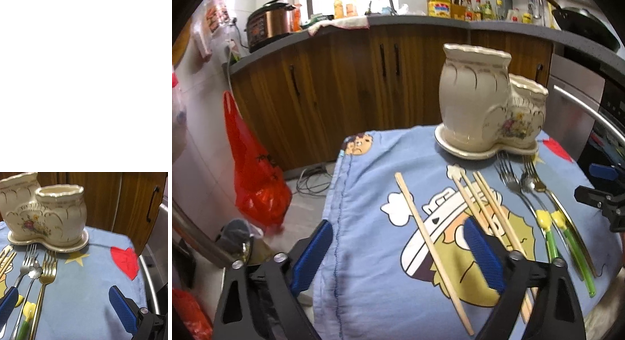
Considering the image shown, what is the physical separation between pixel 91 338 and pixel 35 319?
79mm

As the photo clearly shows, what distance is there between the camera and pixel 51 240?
0.189 m

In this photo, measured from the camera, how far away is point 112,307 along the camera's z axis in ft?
0.492

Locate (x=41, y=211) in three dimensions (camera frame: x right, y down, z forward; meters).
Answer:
(-0.062, -0.069, 0.153)

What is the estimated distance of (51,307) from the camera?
0.141m

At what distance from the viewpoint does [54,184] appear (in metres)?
0.655

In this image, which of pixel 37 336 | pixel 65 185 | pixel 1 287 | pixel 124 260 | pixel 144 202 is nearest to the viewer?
pixel 37 336

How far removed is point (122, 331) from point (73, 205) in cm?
19.3

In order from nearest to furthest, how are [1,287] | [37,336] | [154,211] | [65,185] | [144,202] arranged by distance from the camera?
[37,336]
[1,287]
[65,185]
[154,211]
[144,202]

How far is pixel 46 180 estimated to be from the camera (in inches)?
24.56

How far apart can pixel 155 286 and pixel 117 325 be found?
286 millimetres

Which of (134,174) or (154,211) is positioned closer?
(154,211)

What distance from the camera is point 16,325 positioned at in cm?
11.0

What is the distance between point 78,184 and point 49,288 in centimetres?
74.2

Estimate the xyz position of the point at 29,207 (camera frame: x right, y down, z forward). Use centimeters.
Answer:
(-8.6, -8.1, 15.6)

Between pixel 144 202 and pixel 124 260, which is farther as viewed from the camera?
pixel 144 202

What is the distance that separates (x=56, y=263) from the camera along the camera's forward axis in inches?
7.80

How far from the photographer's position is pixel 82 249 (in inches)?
9.12

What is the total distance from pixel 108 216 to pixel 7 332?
35.78 inches

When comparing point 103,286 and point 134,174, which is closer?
point 103,286

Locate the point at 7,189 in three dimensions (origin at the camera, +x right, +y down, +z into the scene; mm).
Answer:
(-118, -111, 128)

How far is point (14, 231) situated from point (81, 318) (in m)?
0.196

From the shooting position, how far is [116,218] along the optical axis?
32.41 inches
